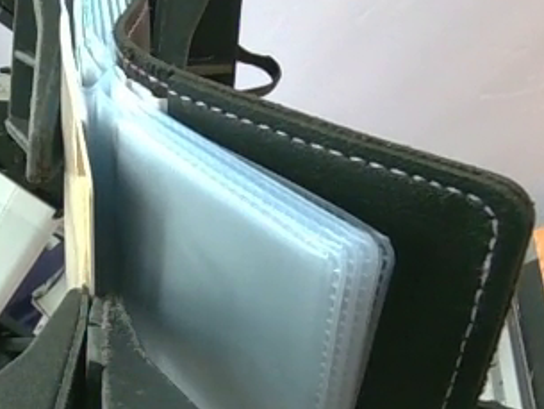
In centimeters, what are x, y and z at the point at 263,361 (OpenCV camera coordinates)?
(-0.2, 2.3, 11.6)

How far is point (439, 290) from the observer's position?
0.11 meters

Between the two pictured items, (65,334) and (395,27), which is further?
(395,27)

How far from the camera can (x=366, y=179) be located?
0.11 metres

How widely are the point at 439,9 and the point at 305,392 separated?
0.58m

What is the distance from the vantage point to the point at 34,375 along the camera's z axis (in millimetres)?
96

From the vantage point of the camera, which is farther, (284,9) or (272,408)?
(284,9)

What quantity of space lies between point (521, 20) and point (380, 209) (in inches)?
22.83

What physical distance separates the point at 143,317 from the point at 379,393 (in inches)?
1.72

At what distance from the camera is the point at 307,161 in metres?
0.12

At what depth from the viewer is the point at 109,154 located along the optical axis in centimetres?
13.2

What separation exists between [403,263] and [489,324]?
13mm

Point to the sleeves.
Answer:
(236,288)

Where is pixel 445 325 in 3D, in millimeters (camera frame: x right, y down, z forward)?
(23, 16, 109)

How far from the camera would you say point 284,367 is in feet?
0.37

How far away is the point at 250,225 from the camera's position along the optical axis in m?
0.11

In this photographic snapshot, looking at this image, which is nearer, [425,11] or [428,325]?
[428,325]

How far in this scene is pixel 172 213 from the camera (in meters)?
0.12
